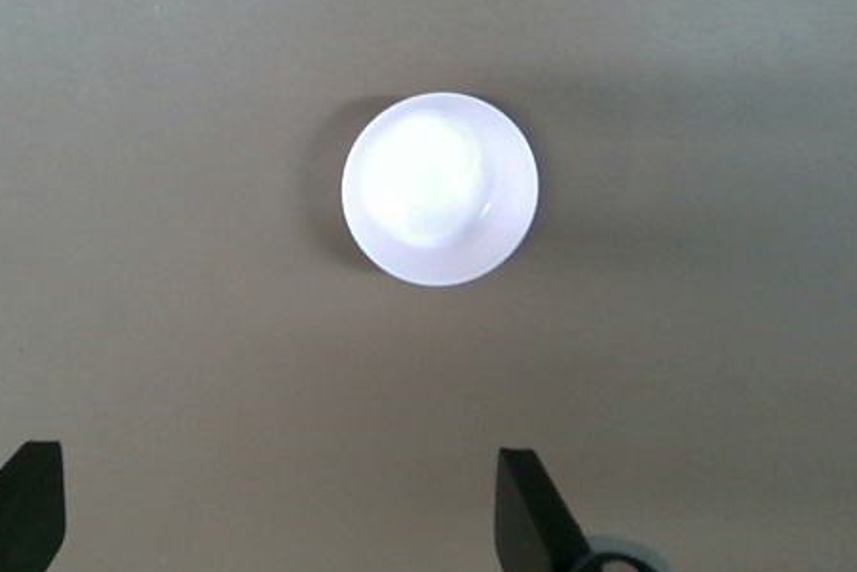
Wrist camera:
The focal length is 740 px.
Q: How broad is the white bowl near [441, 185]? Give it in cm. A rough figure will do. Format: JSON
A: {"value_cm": 12}
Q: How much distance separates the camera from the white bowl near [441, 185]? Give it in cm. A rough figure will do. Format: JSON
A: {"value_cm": 49}
